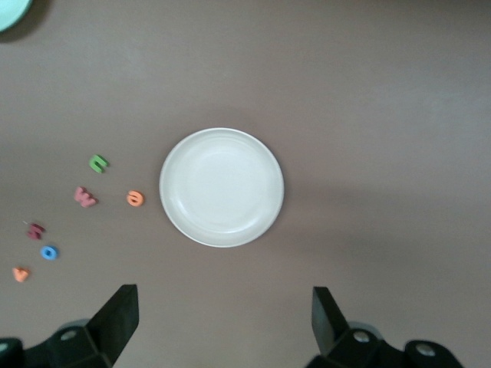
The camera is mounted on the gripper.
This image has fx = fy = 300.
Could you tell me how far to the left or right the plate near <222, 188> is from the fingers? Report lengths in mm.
left: 27 mm

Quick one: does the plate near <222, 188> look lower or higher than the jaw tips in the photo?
higher

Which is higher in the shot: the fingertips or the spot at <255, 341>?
the fingertips

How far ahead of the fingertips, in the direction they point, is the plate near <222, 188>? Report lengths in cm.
34.0 cm

